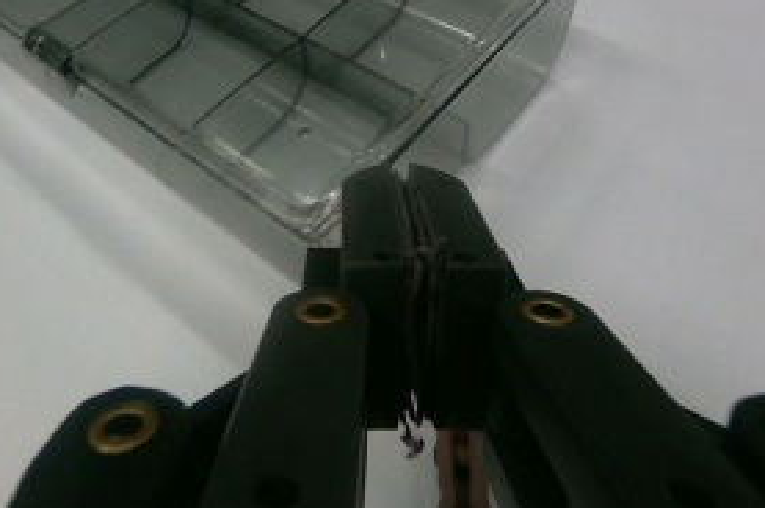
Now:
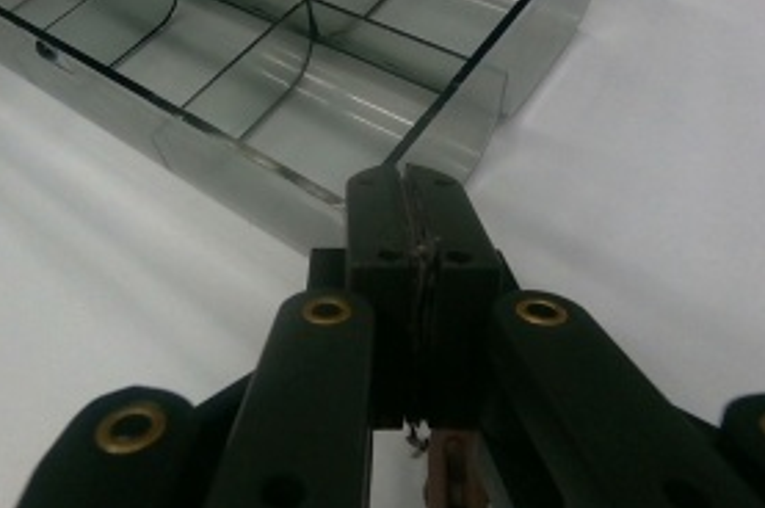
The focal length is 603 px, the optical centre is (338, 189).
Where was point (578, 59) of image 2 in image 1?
[545, 106]
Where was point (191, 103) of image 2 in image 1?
[196, 126]
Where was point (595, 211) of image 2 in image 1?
[543, 247]
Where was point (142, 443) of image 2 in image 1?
on the gripper
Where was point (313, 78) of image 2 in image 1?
[303, 110]
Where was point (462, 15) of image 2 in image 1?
[442, 60]
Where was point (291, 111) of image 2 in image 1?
[281, 139]
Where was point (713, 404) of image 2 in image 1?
hidden
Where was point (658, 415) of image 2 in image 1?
on the gripper
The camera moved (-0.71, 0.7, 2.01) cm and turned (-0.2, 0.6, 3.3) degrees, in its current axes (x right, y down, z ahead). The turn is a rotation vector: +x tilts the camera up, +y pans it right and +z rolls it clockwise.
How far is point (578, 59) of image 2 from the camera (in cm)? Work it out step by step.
Match in image 1: (545, 106)
Lens distortion: small
Without the rotation = (545, 106) rotated by (0.2, -0.6, -3.3) degrees = (533, 93)
Shift in x = 533 − 578 = -45 px
Pixels from centre = 533 − 338 = 195 px
Depth = (focal length × move right − pixels from centre × move ahead) / shift = (603 × (-0.71) − 195 × 2.01) / (-45) = (-428.13 − 391.95) / (-45) = -820.08 / (-45) = 18.2 cm
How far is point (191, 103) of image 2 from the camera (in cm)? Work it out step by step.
Match in image 1: (196, 126)
Lens distortion: small
Without the rotation = (196, 126) rotated by (0.2, -0.6, -3.3) degrees = (186, 132)
Shift in y = 132 − 103 = 29 px
Pixels from centre = 132 − 189 = -57 px
Depth = (focal length × move down − pixels from centre × move ahead) / shift = (603 × 0.7 − (-57) × 2.01) / 29 = (422.1 − (-114.57)) / 29 = 536.67 / 29 = 18.5 cm
